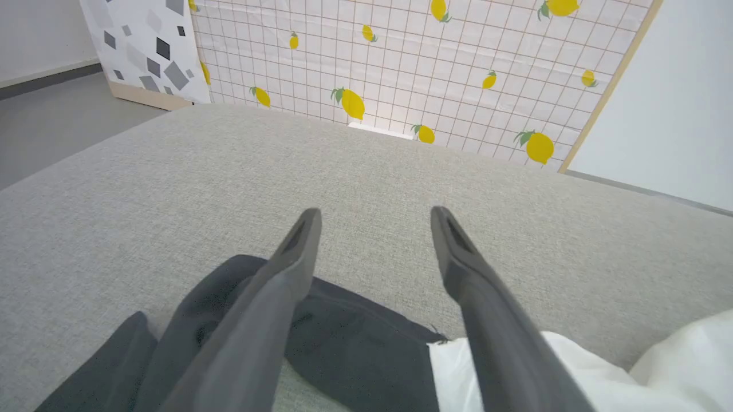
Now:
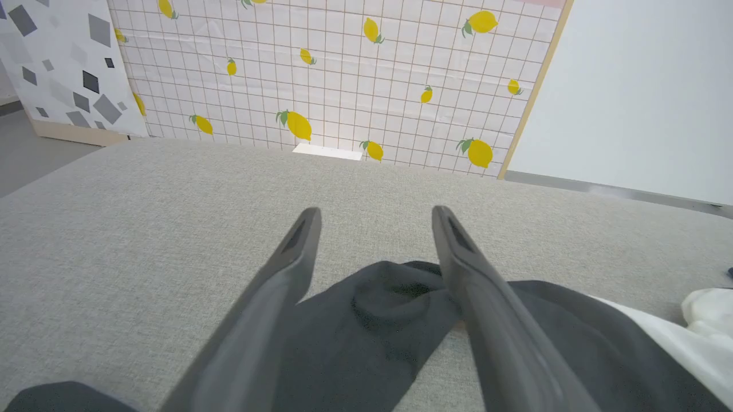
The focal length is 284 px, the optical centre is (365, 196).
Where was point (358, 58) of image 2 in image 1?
[421, 37]
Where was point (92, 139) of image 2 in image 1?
[160, 103]
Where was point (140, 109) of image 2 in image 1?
[205, 78]
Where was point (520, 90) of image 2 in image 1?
[595, 82]
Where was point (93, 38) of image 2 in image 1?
[168, 6]
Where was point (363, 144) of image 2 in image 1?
[415, 128]
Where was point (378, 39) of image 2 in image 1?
[444, 17]
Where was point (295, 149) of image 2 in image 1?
[347, 127]
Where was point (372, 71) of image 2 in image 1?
[434, 52]
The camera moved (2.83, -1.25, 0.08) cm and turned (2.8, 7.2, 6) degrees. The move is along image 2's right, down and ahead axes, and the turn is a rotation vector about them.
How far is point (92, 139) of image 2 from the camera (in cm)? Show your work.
In image 1: (160, 103)
Lens distortion: too large to triangulate
Depth ≈ 101.9 cm
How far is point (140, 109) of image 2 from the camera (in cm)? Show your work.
In image 1: (205, 78)
Lens distortion: small
Without the rotation = (205, 78) rotated by (-2.8, -7.2, -6) degrees = (146, 105)
Shift in x = 146 - 140 = 6 px, too small to triangulate
Depth ≈ 92.9 cm
